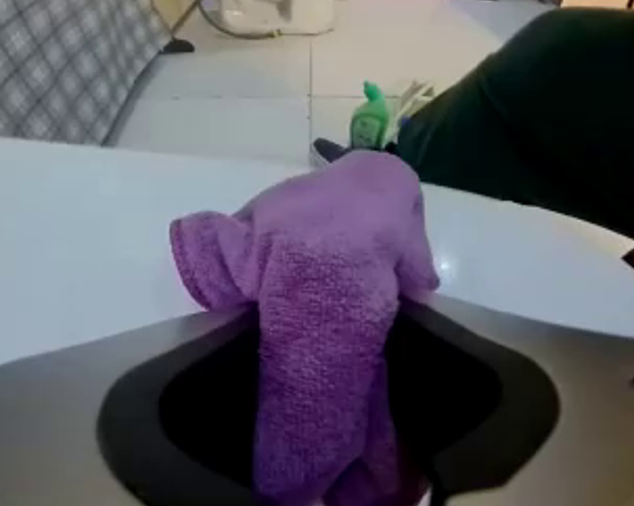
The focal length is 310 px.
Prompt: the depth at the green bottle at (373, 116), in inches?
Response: The camera is 23.3 inches from the green bottle at (373, 116).

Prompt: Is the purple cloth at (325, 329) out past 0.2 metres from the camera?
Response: No.

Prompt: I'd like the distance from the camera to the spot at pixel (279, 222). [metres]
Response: Estimated at 0.105 metres.

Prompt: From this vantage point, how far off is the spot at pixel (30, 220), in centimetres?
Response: That's 14.4 centimetres.

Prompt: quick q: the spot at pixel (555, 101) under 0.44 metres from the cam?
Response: Yes.

